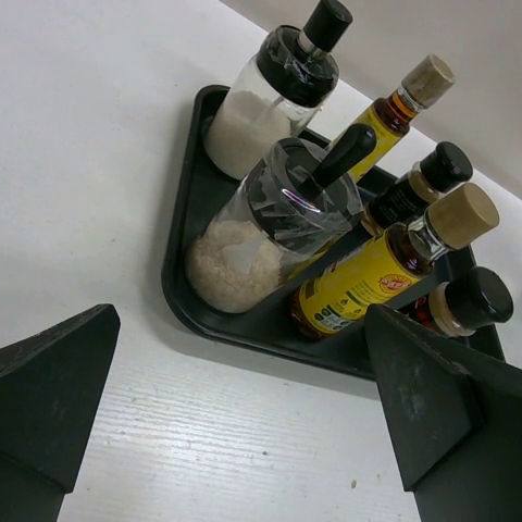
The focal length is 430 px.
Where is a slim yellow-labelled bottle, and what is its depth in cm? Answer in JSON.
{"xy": [393, 261], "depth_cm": 24.7}
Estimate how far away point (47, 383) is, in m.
0.103
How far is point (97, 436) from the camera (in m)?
0.215
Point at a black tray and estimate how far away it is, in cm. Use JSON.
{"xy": [264, 328], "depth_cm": 30.1}
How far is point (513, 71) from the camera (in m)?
0.556
